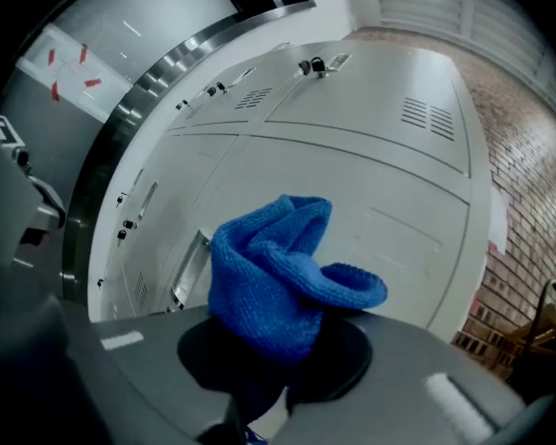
Prompt: Is it the case that the cloth at (277,274) is closer to the camera than pixel (337,176)? Yes or no?
Response: yes

Prompt: What's farther from the viewpoint: pixel (176,125) or pixel (357,148)?
Response: Pixel (176,125) is farther.

Prompt: I need to know which is nearer the camera, pixel (265,107) or pixel (307,153).
Response: Pixel (307,153) is nearer.

Prompt: How far is pixel (176,125) from the cloth at (277,274) (cm)? Roughly is fine.
Response: Looks like 66 centimetres.

Prompt: Between pixel (307,153) and pixel (265,107), how far is it (cm)? Roughly is fine.
Response: Estimated: 14 centimetres.

Prompt: Range to pixel (295,147) (cm)? Roughly is fine.
Response: Maybe 15 centimetres.

Prompt: Camera-to-pixel (252,253) range (cm)? Roughly is fine.
Response: Somewhere near 7 centimetres.

